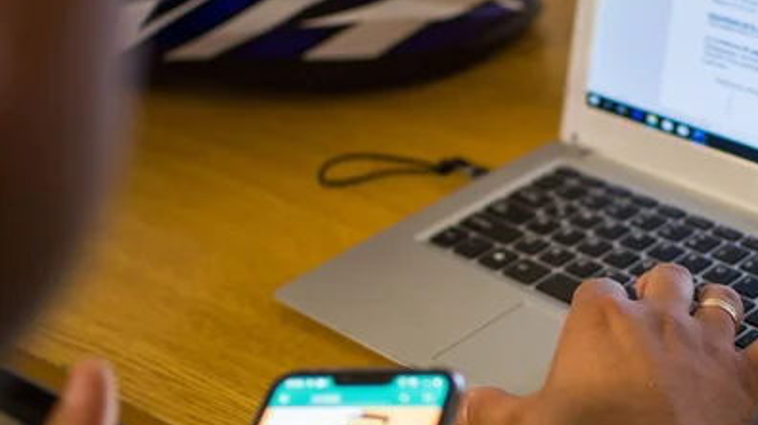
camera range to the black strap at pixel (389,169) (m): 1.30
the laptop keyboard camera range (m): 1.17
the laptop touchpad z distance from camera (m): 1.11
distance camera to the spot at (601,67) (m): 1.26
